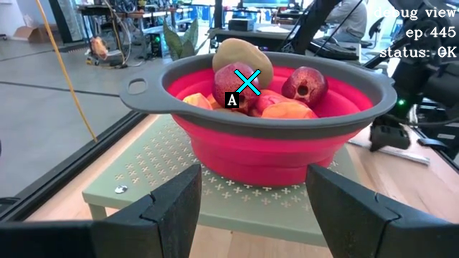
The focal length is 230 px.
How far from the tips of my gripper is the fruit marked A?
about 11.8 centimeters
